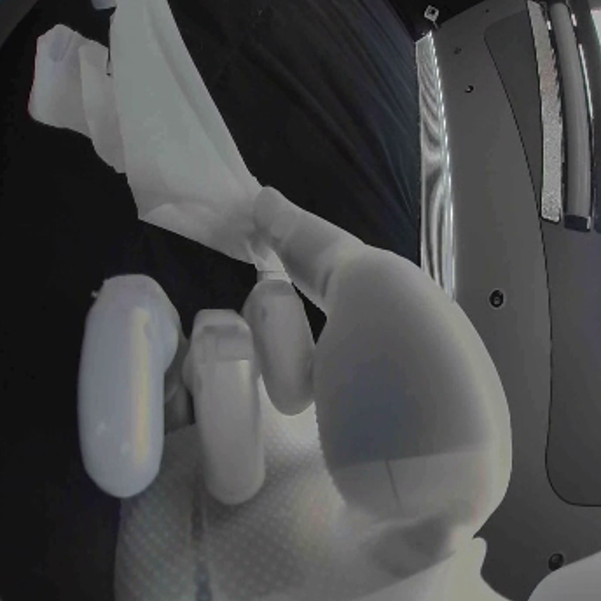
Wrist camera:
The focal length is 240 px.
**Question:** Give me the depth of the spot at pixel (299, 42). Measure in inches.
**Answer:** Approximately 30.3in.

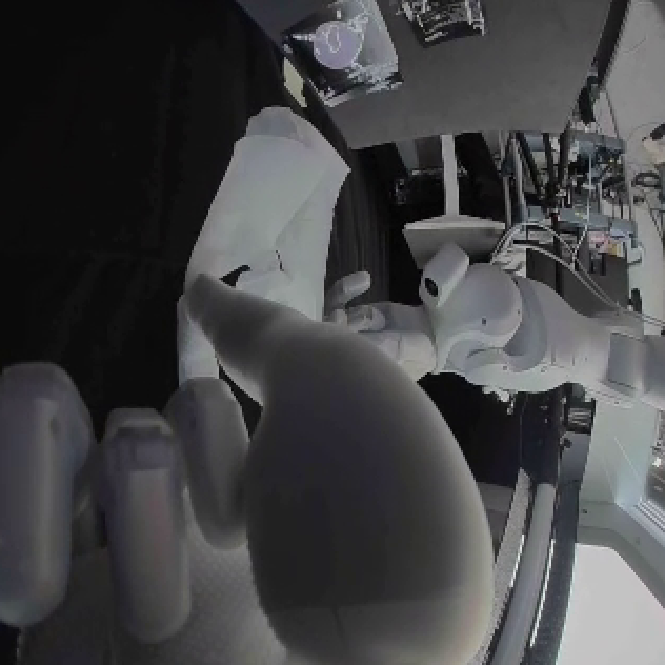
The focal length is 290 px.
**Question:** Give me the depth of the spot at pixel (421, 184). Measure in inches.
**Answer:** Approximately 107.4in.

